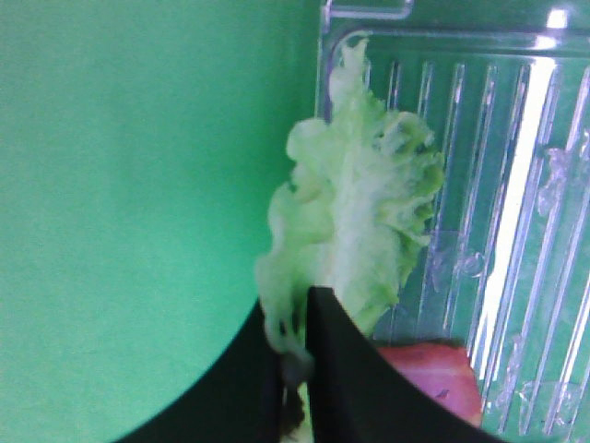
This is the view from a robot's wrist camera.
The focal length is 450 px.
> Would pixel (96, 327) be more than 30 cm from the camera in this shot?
no
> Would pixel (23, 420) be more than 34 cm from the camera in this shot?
no
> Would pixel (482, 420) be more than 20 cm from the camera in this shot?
no
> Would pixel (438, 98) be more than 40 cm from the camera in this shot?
no
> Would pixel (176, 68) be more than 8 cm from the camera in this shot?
yes
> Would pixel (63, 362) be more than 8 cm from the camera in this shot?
yes
